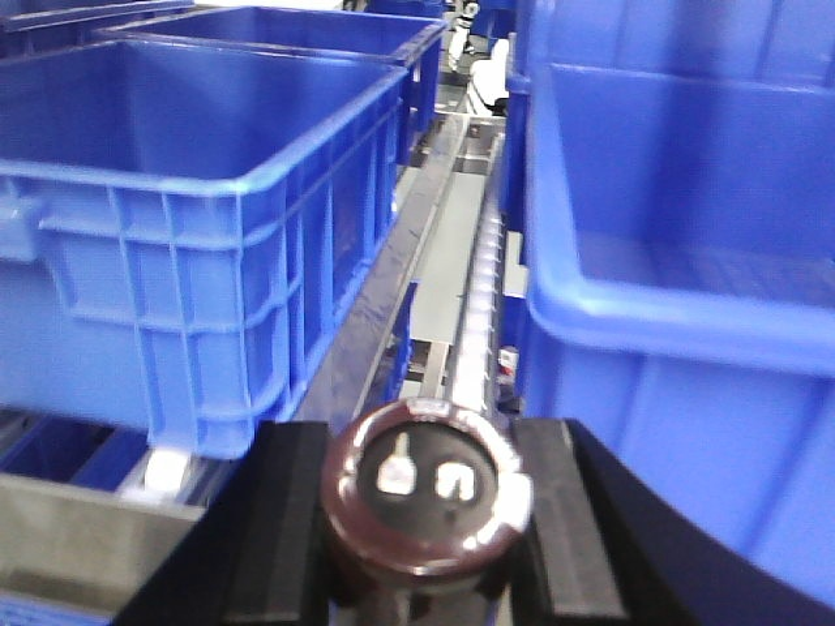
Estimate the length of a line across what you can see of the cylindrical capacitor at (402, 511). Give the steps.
Real size ≈ 2.6 cm
Opposite edges: (325, 511), (529, 511)
Apparent size = 529 − 325 = 204 px
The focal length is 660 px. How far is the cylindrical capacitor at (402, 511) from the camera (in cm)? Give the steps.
Depth = focal length × real size / apparent size = 660 × 2.6 / 204 = 8.4 cm
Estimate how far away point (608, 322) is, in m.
0.23
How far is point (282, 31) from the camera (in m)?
1.06
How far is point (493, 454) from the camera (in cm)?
9.1
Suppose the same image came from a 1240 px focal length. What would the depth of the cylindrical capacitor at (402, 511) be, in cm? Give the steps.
Depth = focal length × real size / apparent size = 1240 × 2.6 / 204 = 15.8 cm
